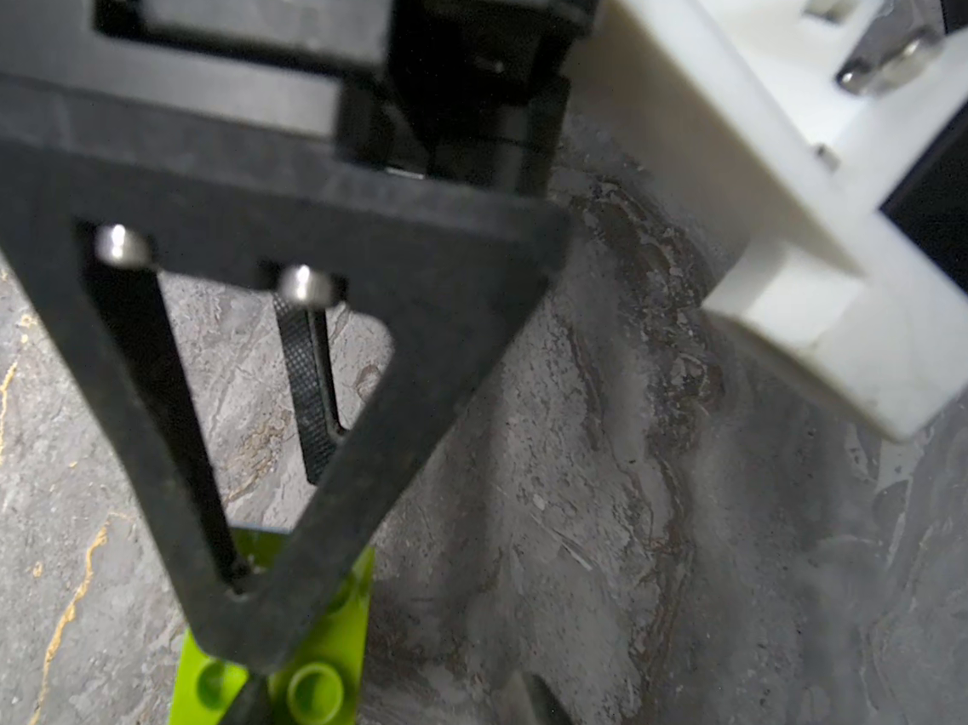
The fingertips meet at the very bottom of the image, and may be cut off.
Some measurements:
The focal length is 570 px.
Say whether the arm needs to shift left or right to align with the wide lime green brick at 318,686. left
